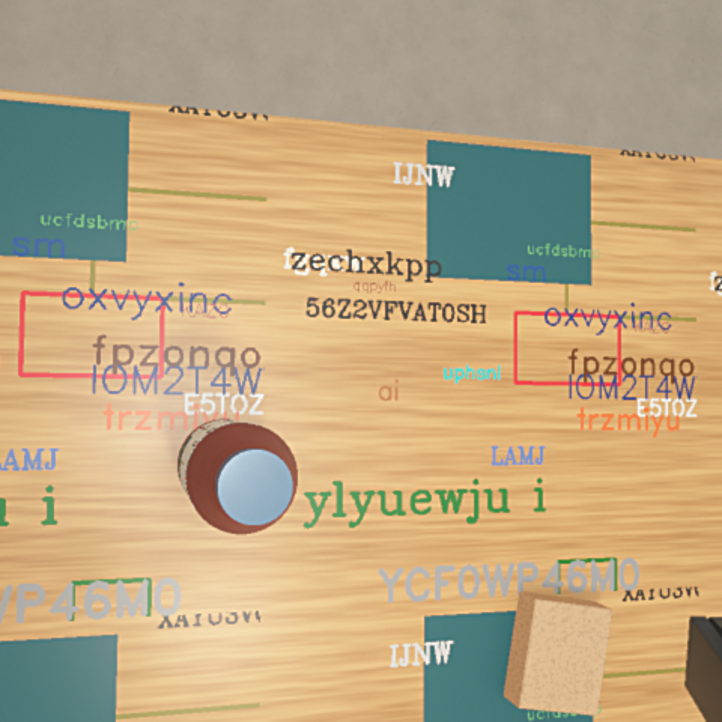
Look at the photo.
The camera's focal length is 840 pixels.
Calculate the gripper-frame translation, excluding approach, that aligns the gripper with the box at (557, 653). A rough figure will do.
Right: 0.11 metres, then down: 0.19 metres

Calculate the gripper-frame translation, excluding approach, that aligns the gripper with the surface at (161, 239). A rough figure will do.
Left: 0.11 metres, then up: 0.04 metres

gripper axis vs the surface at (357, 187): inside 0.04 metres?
No

